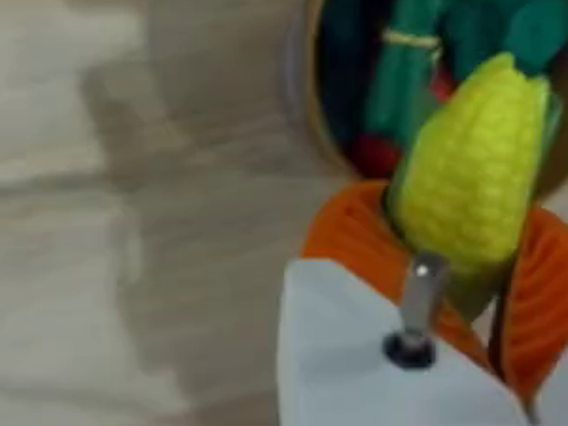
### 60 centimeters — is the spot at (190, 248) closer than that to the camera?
yes

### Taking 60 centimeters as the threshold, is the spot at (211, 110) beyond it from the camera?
no

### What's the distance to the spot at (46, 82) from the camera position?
33.1 centimeters, roughly.

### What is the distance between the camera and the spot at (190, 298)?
About 36.7 centimeters.

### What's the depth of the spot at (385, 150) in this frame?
31.0 centimeters or so.

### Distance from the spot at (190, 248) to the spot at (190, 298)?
It comes to 2.7 centimeters.

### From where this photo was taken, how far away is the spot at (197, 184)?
35.7 centimeters from the camera.

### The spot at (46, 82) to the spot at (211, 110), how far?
~8.2 centimeters

